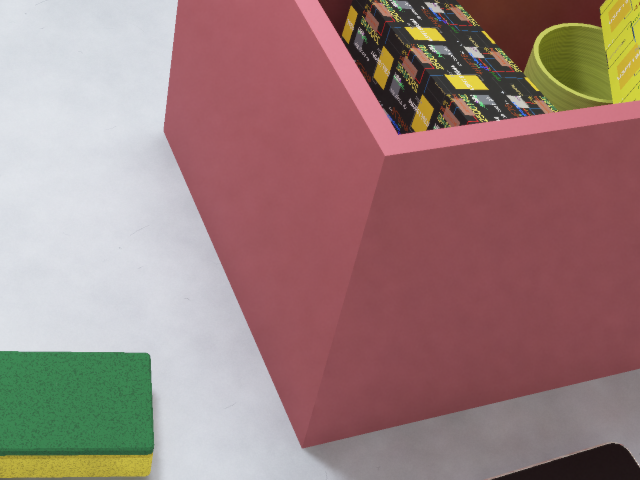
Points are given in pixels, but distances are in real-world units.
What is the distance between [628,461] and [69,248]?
0.348m

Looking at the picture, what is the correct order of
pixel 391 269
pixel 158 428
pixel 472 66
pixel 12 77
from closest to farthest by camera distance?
pixel 391 269 → pixel 158 428 → pixel 472 66 → pixel 12 77

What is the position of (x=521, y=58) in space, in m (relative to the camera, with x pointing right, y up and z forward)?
(0.144, 0.130, 0.919)

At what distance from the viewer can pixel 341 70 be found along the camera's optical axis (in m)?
0.578

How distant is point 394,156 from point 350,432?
215mm

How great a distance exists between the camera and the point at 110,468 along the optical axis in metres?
0.660

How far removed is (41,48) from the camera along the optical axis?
89.1 cm

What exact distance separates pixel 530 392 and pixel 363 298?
0.594ft

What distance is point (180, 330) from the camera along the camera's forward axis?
74.2 cm

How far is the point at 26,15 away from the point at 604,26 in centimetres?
40.2

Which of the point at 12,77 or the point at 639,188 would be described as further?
the point at 12,77

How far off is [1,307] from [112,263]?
0.072 metres

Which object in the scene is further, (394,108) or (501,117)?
(394,108)

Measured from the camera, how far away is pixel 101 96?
2.848 ft

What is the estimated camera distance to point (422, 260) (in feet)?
2.004

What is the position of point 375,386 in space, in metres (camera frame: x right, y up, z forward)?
(0.029, -0.078, 0.681)

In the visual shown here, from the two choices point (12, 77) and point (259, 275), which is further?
point (12, 77)

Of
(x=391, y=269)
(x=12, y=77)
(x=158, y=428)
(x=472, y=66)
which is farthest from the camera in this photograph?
(x=12, y=77)

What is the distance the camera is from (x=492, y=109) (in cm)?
70.3

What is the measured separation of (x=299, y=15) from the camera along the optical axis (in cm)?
60.6

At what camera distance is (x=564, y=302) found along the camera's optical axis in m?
0.690

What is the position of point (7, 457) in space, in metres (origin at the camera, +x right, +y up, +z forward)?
(-0.156, -0.109, 0.643)

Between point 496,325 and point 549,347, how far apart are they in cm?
5.5
